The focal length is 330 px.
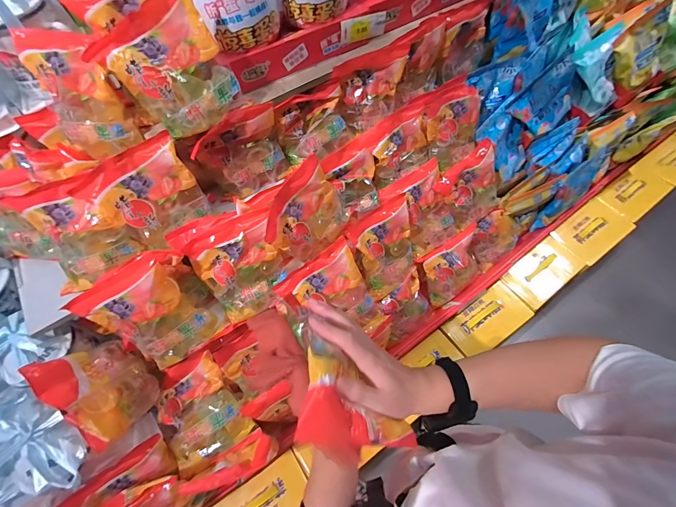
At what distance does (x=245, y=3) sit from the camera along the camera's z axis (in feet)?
1.688

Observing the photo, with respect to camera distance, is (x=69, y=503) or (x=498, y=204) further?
(x=498, y=204)

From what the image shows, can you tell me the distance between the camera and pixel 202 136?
556mm

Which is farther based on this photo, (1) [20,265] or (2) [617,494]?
(1) [20,265]

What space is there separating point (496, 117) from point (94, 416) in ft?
3.129

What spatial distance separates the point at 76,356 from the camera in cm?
54.1

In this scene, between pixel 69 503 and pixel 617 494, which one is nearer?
pixel 617 494

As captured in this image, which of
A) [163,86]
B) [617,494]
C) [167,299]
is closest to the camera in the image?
[617,494]

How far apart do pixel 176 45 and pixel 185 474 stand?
714mm

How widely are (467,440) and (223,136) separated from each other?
65.5 centimetres

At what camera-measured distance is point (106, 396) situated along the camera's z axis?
1.724ft

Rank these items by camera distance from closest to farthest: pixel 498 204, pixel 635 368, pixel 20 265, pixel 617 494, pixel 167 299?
pixel 617 494, pixel 635 368, pixel 167 299, pixel 20 265, pixel 498 204

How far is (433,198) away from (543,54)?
46.2cm

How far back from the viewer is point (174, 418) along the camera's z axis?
605 mm

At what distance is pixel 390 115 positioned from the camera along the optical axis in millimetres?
702

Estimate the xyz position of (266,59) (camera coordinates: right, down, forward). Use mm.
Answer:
(-125, -342, 586)

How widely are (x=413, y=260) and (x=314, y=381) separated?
1.580 feet

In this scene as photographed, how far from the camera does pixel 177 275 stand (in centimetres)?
59.1

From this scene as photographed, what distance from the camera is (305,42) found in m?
0.599

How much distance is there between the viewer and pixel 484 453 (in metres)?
0.438

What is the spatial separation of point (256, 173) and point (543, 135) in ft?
2.244

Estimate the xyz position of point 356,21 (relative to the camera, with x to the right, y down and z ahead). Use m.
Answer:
(0.035, -0.431, 0.619)

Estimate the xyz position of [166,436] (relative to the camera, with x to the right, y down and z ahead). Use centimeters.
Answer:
(-32.1, 34.3, 62.4)
